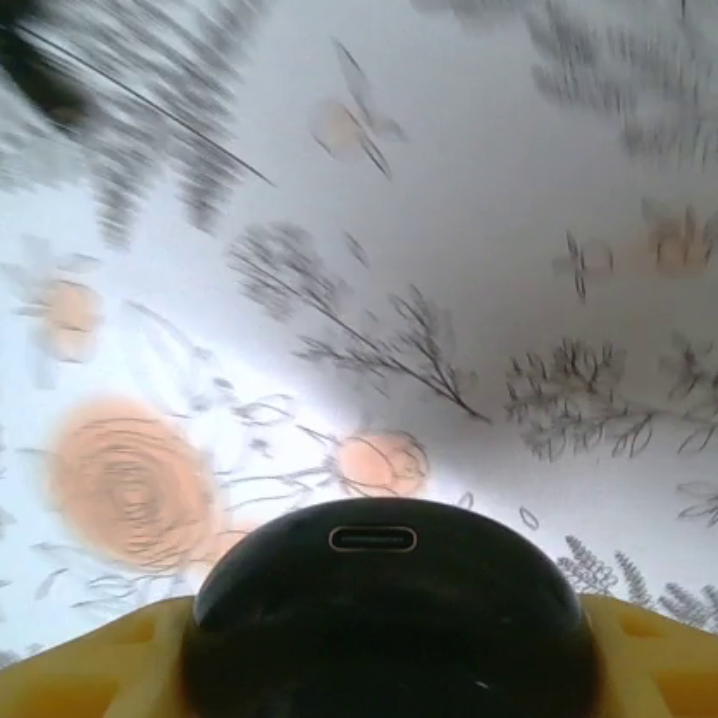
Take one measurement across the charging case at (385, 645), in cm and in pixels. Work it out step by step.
Real span ~ 4.7 cm
Edges: (185, 645), (593, 645)
Span in pixels = 593 - 185 = 408 px
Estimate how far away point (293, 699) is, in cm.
7.1
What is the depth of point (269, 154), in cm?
12.5
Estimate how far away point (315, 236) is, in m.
0.128
